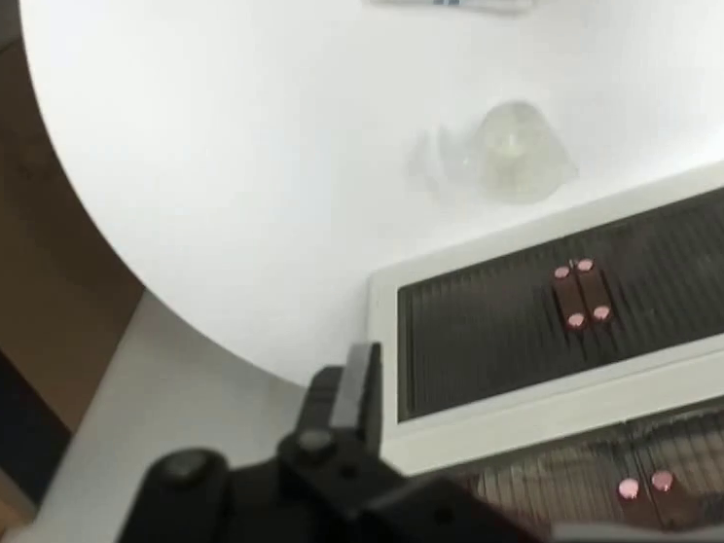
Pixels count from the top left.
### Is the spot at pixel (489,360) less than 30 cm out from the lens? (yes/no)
no

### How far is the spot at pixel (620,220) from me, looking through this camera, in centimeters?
72.4 cm

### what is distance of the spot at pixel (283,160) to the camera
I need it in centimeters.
76.3 cm

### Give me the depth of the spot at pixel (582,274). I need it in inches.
27.0 in

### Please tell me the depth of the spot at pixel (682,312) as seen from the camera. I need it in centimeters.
59.3 cm

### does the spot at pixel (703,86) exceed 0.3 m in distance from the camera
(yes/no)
yes

